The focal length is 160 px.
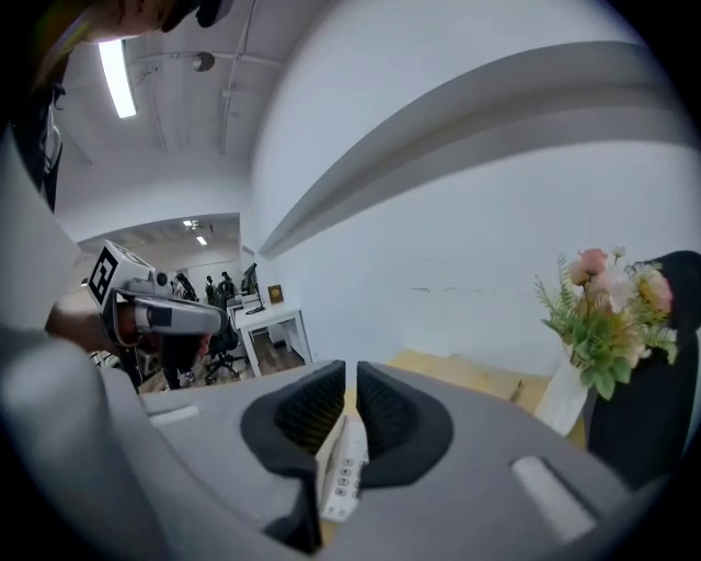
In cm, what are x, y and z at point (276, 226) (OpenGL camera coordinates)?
(-62.3, 44.9, -124.9)

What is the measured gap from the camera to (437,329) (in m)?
0.545

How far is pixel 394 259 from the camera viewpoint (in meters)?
0.643

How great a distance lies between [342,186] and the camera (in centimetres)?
77.1

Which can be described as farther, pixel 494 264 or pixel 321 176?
pixel 321 176

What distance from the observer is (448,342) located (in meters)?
0.516

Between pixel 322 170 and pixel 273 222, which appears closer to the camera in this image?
pixel 322 170

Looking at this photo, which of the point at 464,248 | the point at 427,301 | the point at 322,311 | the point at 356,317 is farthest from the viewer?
the point at 322,311

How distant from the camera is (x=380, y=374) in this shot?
0.088 meters

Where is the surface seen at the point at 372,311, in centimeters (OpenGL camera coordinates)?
(9.9, -15.0, -79.6)

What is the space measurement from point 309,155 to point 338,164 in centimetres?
25.7

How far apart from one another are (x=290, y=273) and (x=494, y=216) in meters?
1.665

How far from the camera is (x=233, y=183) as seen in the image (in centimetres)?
201.9

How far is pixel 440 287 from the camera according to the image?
0.516m

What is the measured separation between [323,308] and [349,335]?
318 millimetres

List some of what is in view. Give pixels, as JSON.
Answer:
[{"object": "phone", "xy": [345, 466]}]

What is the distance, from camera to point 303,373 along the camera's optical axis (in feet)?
0.281

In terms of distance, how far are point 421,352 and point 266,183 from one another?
6.050ft
